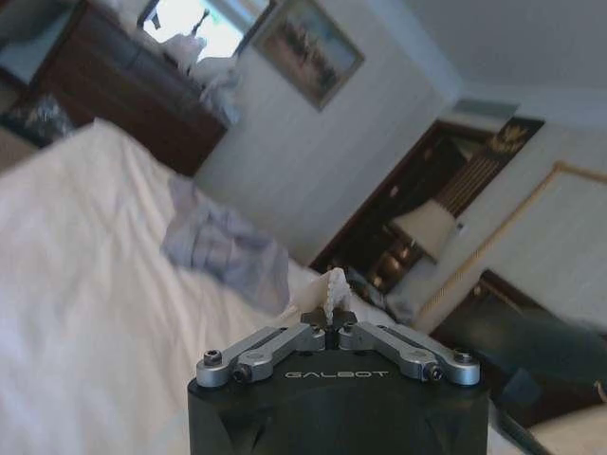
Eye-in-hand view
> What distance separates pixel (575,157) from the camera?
2.33 meters
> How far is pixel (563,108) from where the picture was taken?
2.60 meters
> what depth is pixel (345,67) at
3.34 meters
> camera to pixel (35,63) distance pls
2.68 meters
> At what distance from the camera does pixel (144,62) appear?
2.49 meters
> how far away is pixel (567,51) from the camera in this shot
2.31 meters
